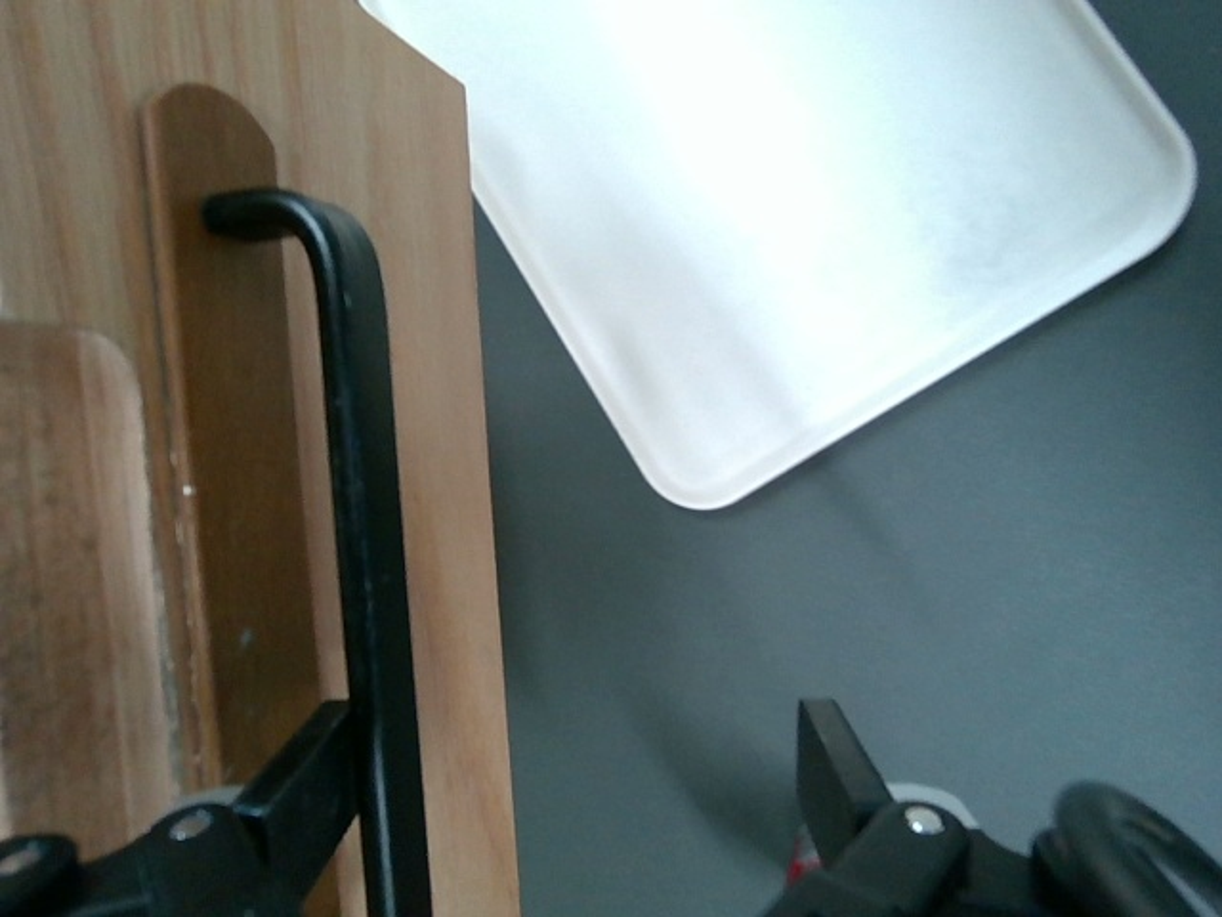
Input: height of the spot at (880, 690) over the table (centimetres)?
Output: 0.0 cm
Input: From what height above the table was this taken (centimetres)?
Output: 37.1 cm
